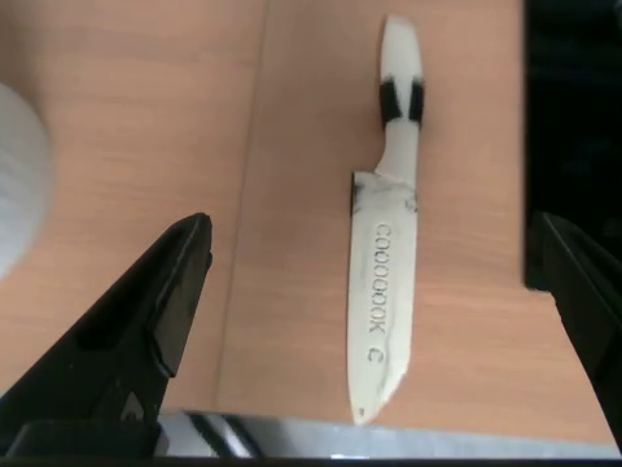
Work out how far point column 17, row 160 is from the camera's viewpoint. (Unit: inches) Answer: 10.9
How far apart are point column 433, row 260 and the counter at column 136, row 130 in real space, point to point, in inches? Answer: 9.5
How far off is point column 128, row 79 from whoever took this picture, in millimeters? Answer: 342
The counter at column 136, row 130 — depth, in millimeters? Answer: 333
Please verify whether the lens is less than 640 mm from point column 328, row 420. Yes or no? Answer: Yes
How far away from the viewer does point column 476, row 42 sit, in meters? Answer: 0.340
